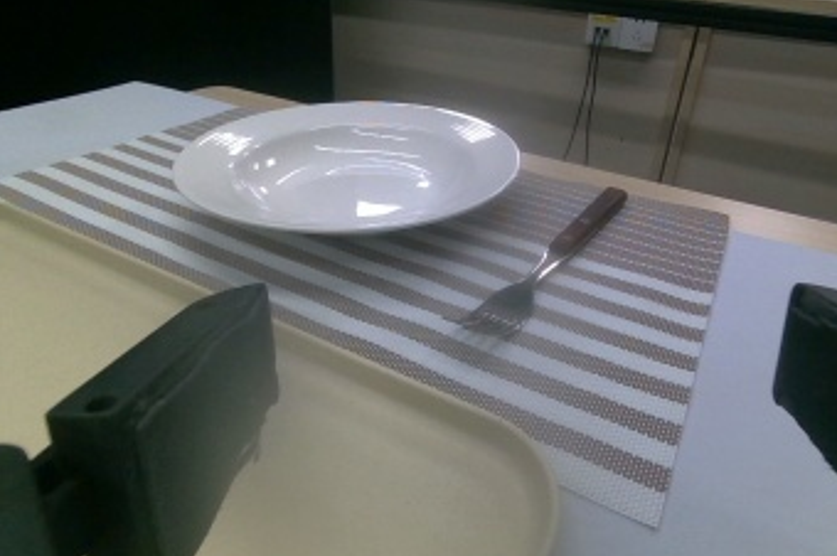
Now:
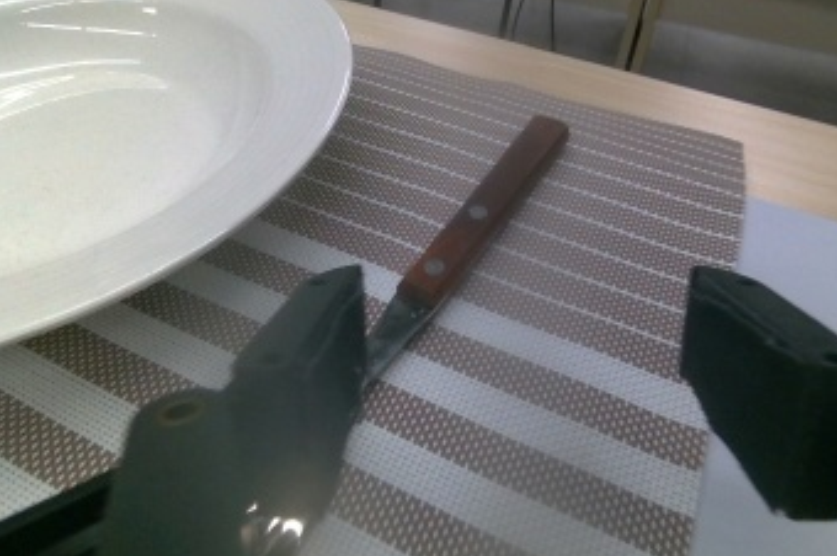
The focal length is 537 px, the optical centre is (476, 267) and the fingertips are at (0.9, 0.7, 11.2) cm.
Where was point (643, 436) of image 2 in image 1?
[679, 306]
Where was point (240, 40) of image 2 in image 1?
[459, 148]
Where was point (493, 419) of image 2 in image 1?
[604, 296]
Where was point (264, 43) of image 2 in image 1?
[473, 149]
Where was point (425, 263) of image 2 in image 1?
[561, 236]
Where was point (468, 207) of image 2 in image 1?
[580, 218]
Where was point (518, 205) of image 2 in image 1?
[603, 224]
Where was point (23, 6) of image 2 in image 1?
[353, 124]
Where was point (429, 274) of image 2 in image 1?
[565, 239]
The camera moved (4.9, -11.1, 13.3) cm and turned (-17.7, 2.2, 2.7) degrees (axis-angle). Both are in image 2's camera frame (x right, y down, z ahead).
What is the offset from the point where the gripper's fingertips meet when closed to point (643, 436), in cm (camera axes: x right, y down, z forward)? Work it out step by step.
Match in image 1: (679, 306)
Lens distortion: small
Corrected for the turn = (679, 306) rotated by (17.7, -2.2, -2.7) degrees = (659, 129)
Parallax in y = 129 - 436 = -307 px
Pixels from centre = 129 - 267 = -138 px
Depth = (focal length × move down - pixels from centre × move ahead) / parallax = (537 × (-11.1) - (-138) × 13.3) / (-307) = (-5960.7 - (-1835.4)) / (-307) = -4125.3 / (-307) = 13.4 cm
Right of the camera = (x - centre x) × depth / focal length = (643 - 476) × 13.4 / 537 = 4.2 cm
Down from the camera = (y - centre y) × depth / focal length = (436 - 267) × 13.4 / 537 = 4.2 cm
Offset = (right, down, depth) - fingertips = (4.2, 4.2, 13.4) - (0.9, 0.7, 11.2) = (3.3, 3.5, 2.2) cm
Would the fingertips close on that exact spot? no
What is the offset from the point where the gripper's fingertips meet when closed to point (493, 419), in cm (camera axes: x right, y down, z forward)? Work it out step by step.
Match in image 1: (604, 296)
Lens distortion: small
Corrected for the turn = (604, 296) rotated by (17.7, -2.2, -2.7) degrees = (583, 122)
Parallax in y = 122 - 419 = -297 px
Pixels from centre = 122 - 267 = -145 px
Depth = (focal length × move down - pixels from centre × move ahead) / parallax = (537 × (-11.1) - (-145) × 13.3) / (-297) = (-5960.7 - (-1928.5)) / (-297) = -4032.2 / (-297) = 13.6 cm
Right of the camera = (x - centre x) × depth / focal length = (493 - 476) × 13.6 / 537 = 0.4 cm
Down from the camera = (y - centre y) × depth / focal length = (419 - 267) × 13.6 / 537 = 3.8 cm
Offset = (right, down, depth) - fingertips = (0.4, 3.8, 13.6) - (0.9, 0.7, 11.2) = (-0.5, 3.1, 2.4) cm
Would the fingertips close on that exact spot? no
